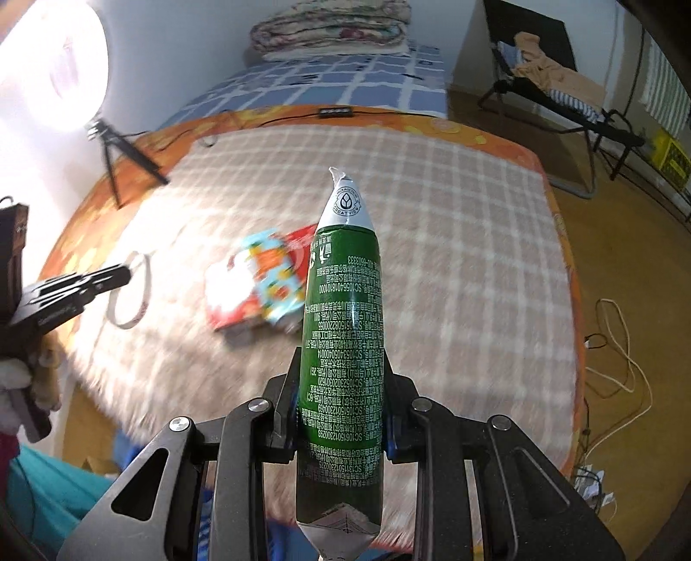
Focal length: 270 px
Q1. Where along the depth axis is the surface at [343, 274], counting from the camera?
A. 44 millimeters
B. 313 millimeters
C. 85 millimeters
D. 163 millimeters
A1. C

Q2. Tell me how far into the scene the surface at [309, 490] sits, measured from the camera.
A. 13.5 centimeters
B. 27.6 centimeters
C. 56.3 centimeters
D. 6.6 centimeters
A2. D

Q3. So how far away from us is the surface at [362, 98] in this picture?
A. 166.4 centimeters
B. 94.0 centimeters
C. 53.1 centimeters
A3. C

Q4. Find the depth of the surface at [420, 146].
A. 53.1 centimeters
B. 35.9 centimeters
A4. B

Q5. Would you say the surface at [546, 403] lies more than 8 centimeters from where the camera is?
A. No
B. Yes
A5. B

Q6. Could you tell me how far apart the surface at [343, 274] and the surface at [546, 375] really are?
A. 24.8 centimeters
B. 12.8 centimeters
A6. A

